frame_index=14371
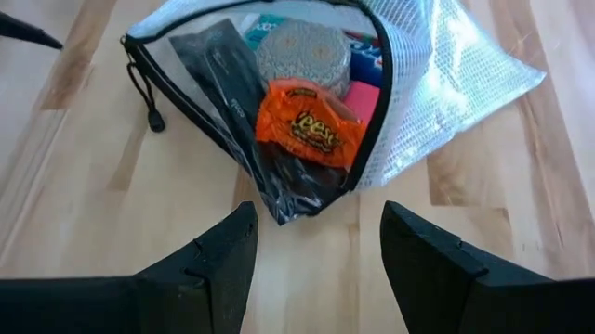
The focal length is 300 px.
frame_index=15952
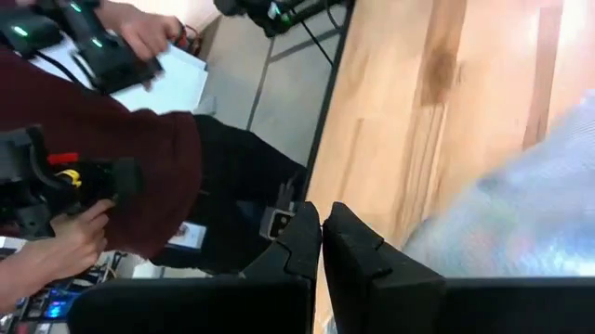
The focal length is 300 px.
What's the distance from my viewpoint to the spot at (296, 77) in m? Approx. 2.287m.
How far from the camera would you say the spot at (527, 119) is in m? Approx. 0.278m.
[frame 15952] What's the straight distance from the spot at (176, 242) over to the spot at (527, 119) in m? Approx. 0.691m.
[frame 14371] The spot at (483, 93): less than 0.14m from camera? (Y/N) N.
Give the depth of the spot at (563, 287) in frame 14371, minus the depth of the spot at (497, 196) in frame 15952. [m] -0.232m.
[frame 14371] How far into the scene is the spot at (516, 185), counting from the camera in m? Approx. 0.196m.
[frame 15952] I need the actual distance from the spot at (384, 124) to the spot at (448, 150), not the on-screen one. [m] Approx. 0.099m.
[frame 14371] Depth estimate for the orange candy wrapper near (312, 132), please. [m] Approx. 0.184m.
